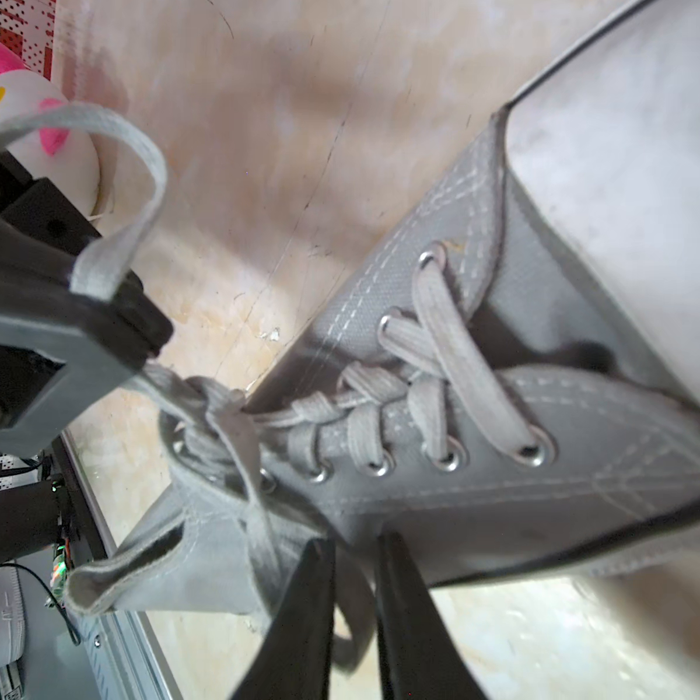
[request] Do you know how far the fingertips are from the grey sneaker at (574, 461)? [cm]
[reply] 5.7cm
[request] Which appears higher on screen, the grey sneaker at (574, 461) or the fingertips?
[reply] the grey sneaker at (574, 461)
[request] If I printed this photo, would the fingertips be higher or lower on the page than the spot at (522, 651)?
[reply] higher
